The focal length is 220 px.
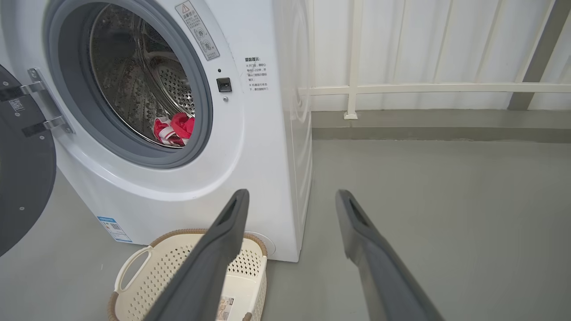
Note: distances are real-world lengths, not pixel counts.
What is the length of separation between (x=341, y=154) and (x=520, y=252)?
65.7 centimetres

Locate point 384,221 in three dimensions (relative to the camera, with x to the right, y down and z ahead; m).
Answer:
(0.312, 0.192, 0.679)

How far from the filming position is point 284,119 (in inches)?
14.24

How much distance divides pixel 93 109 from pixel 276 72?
436mm

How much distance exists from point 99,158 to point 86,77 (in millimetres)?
183

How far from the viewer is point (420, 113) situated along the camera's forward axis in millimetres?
1172

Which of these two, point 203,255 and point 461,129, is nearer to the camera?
point 203,255

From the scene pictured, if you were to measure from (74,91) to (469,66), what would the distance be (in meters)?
1.483

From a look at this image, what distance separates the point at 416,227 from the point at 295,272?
385mm

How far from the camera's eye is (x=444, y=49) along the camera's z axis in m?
0.992

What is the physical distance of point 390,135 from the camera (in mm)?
1094

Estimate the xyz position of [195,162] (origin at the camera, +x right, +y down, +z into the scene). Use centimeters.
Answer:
(-18.9, 0.7, 46.5)

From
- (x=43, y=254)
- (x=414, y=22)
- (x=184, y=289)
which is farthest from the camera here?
(x=414, y=22)

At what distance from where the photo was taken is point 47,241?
74.9 cm

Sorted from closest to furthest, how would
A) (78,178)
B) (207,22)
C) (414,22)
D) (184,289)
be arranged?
(184,289) → (207,22) → (78,178) → (414,22)

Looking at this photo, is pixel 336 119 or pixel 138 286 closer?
pixel 138 286

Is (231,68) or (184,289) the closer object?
(184,289)

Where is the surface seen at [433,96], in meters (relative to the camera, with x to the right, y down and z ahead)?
(0.812, -0.348, 1.169)

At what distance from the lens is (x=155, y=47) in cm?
67.3

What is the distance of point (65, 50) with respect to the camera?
393mm

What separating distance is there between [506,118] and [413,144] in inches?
18.91

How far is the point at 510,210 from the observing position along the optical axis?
653 mm

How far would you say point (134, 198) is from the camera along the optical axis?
0.538 meters
